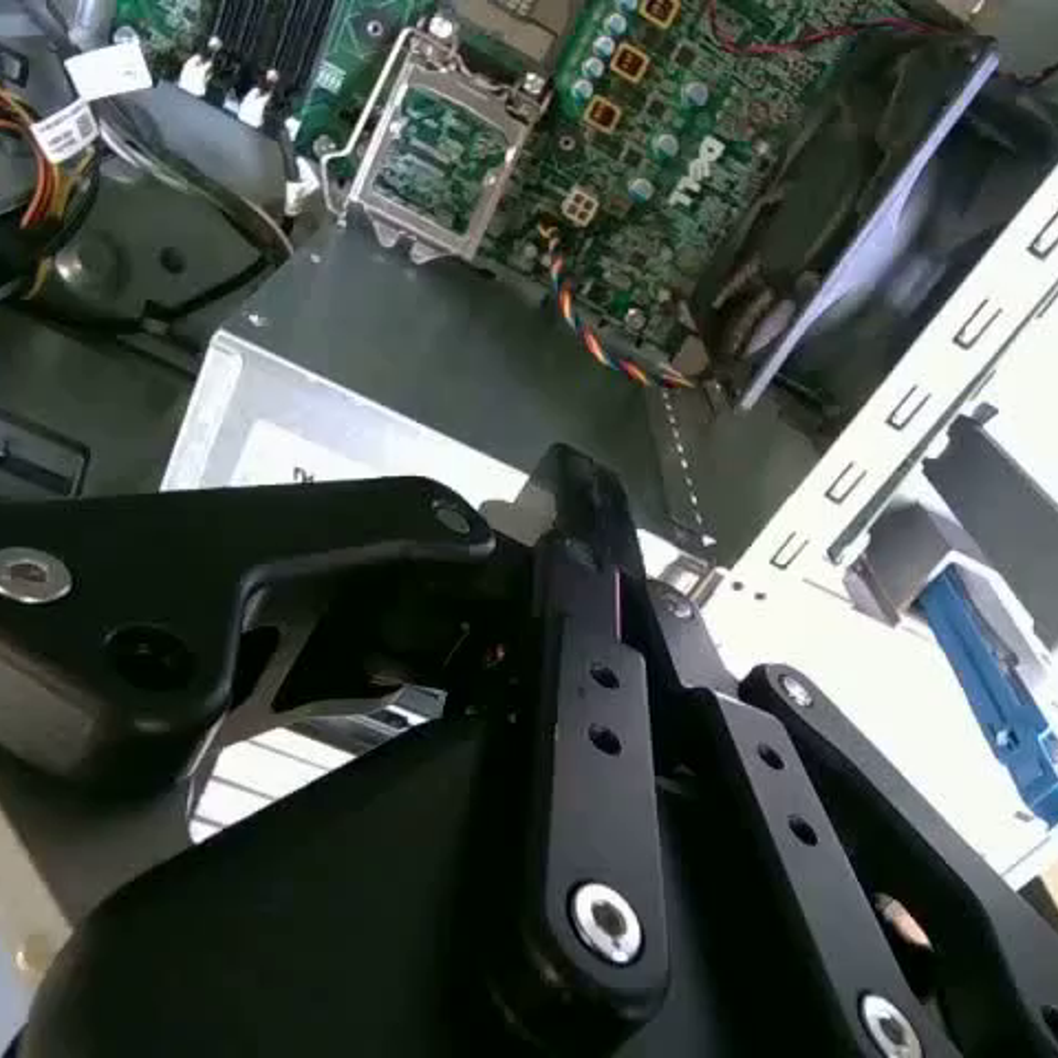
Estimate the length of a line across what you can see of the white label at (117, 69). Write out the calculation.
Physical size ~ 2.4 cm
Edges: (72, 79), (145, 63)
Size in pixels = sqrt((145 - 72)**2 + (79 - 63)**2) = 75 px
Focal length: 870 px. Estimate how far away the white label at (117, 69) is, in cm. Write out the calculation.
Depth = focal length * physical size / size in pixels = 870 * 2.4 / 75 = 27.8 cm
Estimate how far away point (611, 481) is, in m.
0.153
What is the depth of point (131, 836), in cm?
6.6
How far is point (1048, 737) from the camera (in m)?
0.301
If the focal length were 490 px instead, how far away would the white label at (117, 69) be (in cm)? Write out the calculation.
Depth = focal length * physical size / size in pixels = 490 * 2.4 / 75 = 15.7 cm
